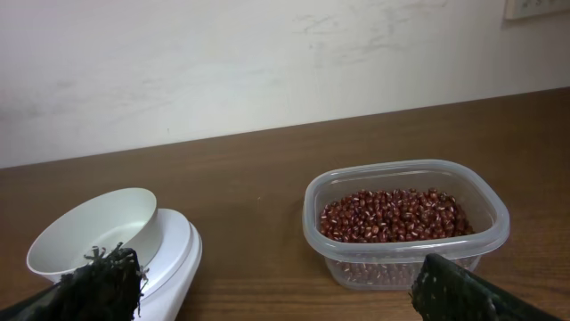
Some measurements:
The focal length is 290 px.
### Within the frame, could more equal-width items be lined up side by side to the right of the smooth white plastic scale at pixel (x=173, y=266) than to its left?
yes

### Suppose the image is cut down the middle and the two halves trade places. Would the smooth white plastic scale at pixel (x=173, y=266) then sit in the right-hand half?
yes

